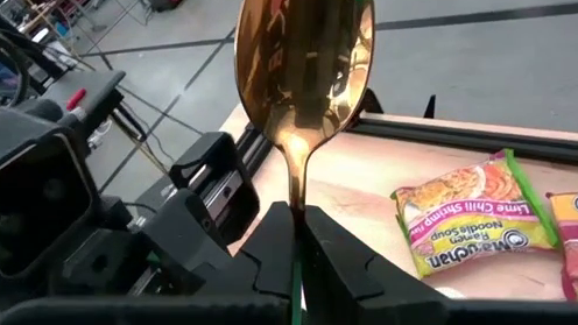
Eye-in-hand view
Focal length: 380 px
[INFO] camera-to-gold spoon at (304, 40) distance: 10.2 cm
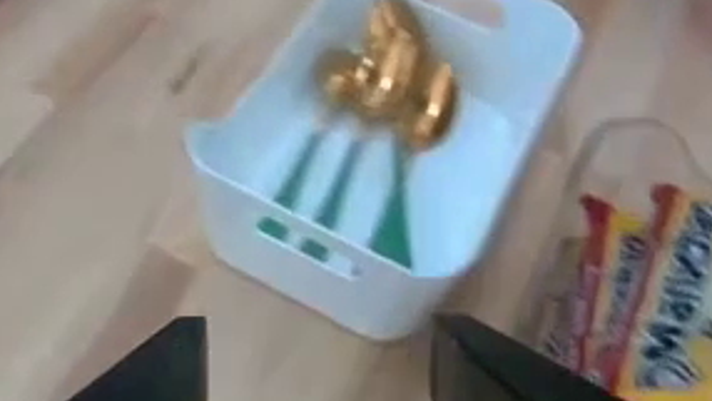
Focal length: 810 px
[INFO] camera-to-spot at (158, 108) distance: 47.0 cm
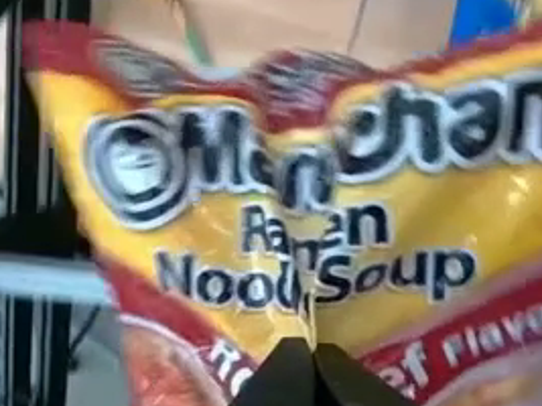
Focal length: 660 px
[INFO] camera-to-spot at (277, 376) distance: 8.7 cm
